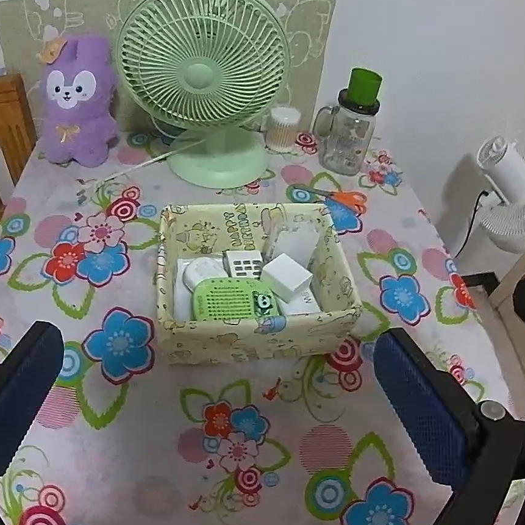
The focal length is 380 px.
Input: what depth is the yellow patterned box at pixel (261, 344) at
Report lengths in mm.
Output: Roughly 353 millimeters.
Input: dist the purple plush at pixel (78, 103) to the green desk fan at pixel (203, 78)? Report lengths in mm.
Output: Roughly 251 millimeters.
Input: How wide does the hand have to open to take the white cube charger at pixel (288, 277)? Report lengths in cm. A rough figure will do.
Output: Roughly 5 centimeters.
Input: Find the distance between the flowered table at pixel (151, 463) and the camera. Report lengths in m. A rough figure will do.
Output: Roughly 0.31 meters.
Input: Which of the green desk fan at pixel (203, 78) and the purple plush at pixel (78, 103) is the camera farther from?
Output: The purple plush.
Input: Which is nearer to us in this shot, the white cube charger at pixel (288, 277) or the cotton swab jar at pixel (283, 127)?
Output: The white cube charger.
